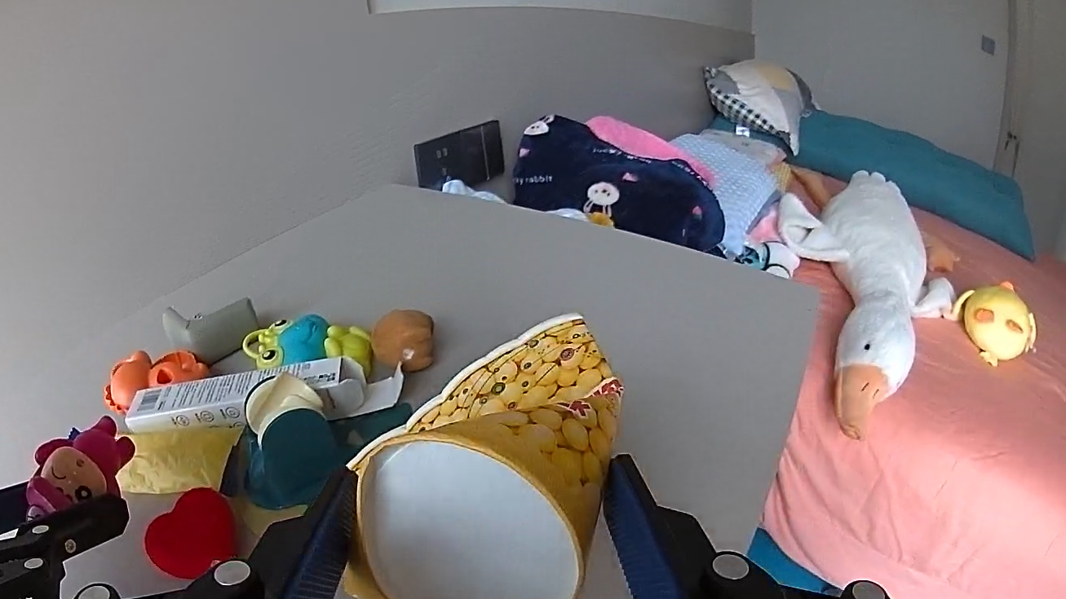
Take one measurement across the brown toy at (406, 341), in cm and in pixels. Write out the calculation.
Actual span ≈ 3.6 cm
Edge pixels: (372, 341), (433, 341)
Span in the image = 433 - 372 = 61 px
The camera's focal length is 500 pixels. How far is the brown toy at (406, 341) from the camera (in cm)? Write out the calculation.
Distance from the camera = focal length * actual span / span in the image = 500 * 3.6 / 61 = 29.5 cm
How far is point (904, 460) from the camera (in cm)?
55.3
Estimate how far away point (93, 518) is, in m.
0.137
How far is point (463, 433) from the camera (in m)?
0.099
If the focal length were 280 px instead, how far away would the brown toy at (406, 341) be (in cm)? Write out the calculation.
Distance from the camera = focal length * actual span / span in the image = 280 * 3.6 / 61 = 16.5 cm
